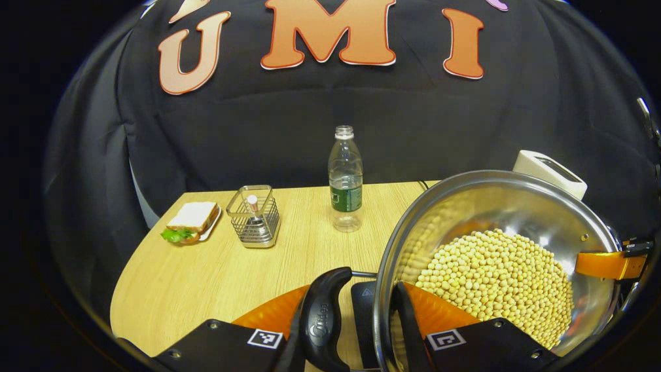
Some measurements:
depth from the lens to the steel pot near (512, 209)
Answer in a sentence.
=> Measured from the camera, the steel pot near (512, 209) is 15.6 centimeters away.
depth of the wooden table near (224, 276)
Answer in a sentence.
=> Measured from the camera, the wooden table near (224, 276) is 32.8 centimeters away.
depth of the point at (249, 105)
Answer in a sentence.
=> Measured from the camera, the point at (249, 105) is 53.6 centimeters away.
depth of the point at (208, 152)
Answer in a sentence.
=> Measured from the camera, the point at (208, 152) is 62.8 centimeters away.
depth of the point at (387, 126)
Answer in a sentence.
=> Measured from the camera, the point at (387, 126) is 57.6 centimeters away.
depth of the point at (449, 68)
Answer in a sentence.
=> Measured from the camera, the point at (449, 68) is 43.0 centimeters away.
